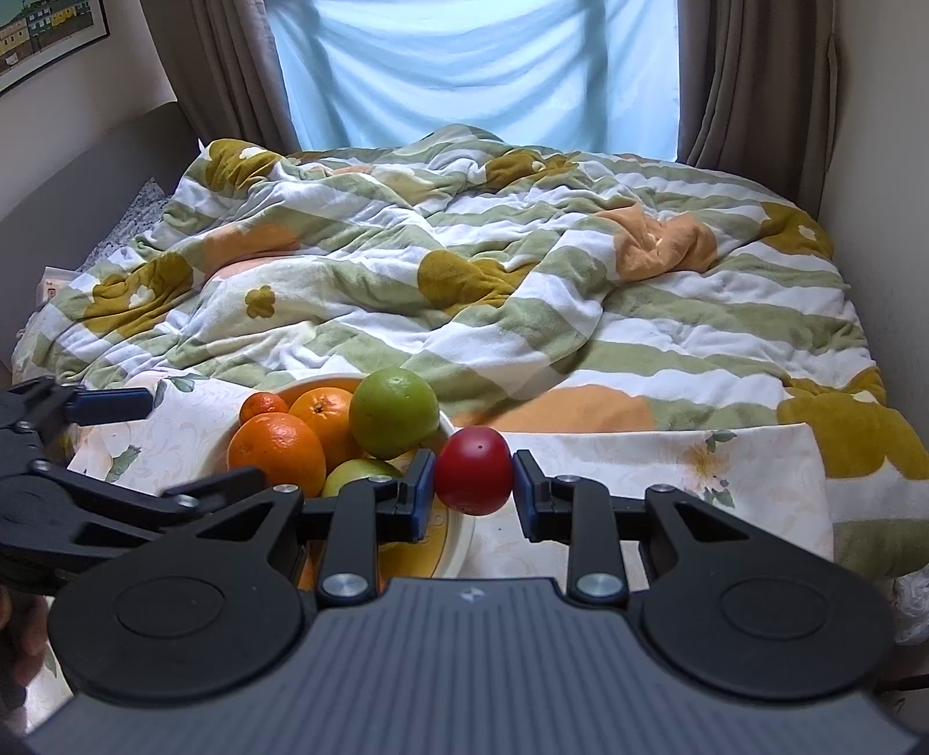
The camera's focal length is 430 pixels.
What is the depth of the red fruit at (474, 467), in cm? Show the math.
Physical size ≈ 2.9 cm
Opposite edges: (474, 426), (474, 516)
Apparent size = 516 − 426 = 90 px
Depth = focal length × physical size ÷ apparent size = 430 × 2.9 ÷ 90 = 13.9 cm
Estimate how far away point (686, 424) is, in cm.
41.8
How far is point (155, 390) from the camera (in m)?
0.36
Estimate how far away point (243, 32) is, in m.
0.94
